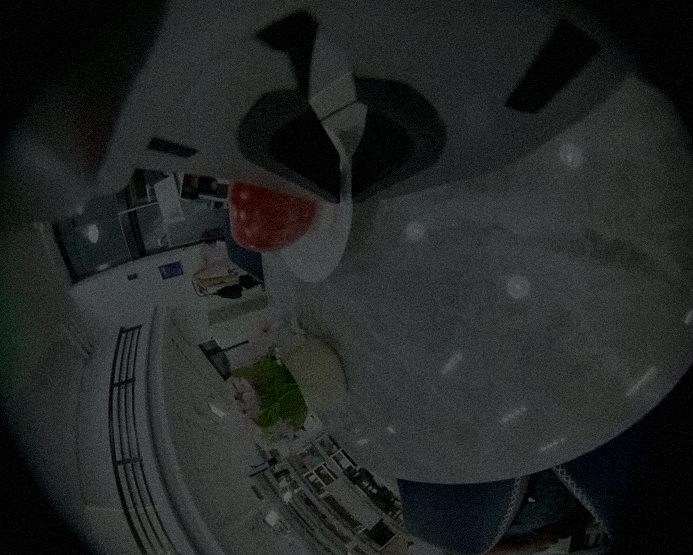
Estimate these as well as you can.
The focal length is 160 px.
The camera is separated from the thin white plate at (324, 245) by fifteen centimetres.
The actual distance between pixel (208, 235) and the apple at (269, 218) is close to three hundred seven centimetres.
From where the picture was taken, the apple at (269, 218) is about twelve centimetres away.
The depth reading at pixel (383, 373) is eighteen centimetres.
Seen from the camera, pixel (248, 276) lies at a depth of three hundred two centimetres.
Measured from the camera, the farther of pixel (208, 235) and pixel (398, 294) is pixel (208, 235).
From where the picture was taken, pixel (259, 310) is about three hundred fifty-seven centimetres away.
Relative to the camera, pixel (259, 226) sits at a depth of twelve centimetres.
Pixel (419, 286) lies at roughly twelve centimetres from the camera.
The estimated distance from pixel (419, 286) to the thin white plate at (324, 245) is nine centimetres.
